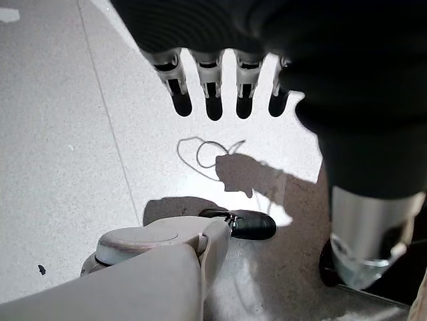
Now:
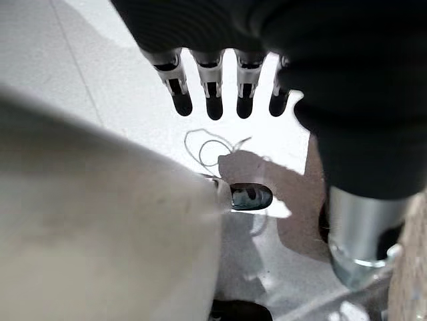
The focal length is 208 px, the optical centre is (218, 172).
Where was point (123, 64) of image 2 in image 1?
[141, 75]
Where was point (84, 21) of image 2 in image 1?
[108, 27]
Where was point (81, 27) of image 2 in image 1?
[104, 32]
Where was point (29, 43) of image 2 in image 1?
[50, 41]
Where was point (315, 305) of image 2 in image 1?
out of view
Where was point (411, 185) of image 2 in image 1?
on the gripper
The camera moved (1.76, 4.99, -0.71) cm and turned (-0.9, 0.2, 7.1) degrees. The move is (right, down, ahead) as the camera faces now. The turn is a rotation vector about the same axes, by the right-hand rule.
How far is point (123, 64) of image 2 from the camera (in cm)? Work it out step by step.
Match in image 1: (141, 75)
Lens distortion: small
Corrected for the turn = (141, 75) rotated by (0.9, -0.2, -7.1) degrees = (128, 81)
Parallax in y = 81 - 64 = 17 px
Pixels from centre = 81 - 172 = -91 px
Depth = (focal length * move down - pixels from centre * move ahead) / parallax = (208 * 4.99 - (-91) * (-0.71)) / 17 = (1037.92 - 64.61) / 17 = 973.31 / 17 = 57.3 cm
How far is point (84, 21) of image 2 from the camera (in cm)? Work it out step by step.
Match in image 1: (108, 27)
Lens distortion: small
Corrected for the turn = (108, 27) rotated by (0.9, -0.2, -7.1) degrees = (88, 37)
Parallax in y = 37 - 21 = 16 px
Pixels from centre = 37 - 172 = -135 px
Depth = (focal length * move down - pixels from centre * move ahead) / parallax = (208 * 4.99 - (-135) * (-0.71)) / 16 = (1037.92 - 95.85) / 16 = 942.07 / 16 = 58.9 cm
